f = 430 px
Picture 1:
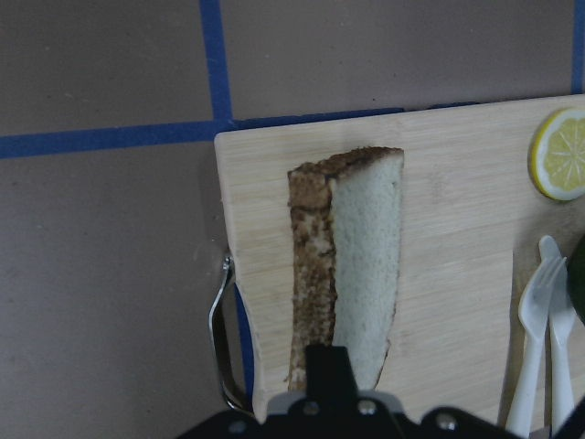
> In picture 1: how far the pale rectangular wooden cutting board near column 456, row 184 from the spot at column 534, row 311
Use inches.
4.1
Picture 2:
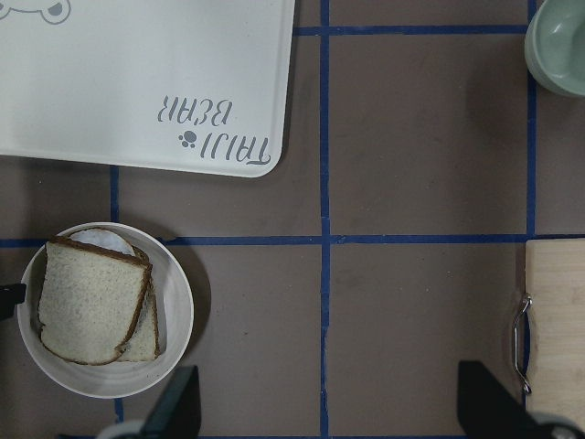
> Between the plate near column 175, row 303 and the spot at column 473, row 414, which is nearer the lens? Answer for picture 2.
spot at column 473, row 414
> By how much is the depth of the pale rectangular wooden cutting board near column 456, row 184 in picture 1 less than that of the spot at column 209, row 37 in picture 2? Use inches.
8.9
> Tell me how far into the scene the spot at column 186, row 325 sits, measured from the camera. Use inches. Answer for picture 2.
18.7
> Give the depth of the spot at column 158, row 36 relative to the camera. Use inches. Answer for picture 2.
18.8
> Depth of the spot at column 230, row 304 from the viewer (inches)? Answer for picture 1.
9.4
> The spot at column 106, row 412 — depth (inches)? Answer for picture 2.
20.0
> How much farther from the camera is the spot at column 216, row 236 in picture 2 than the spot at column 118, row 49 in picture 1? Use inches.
11.6
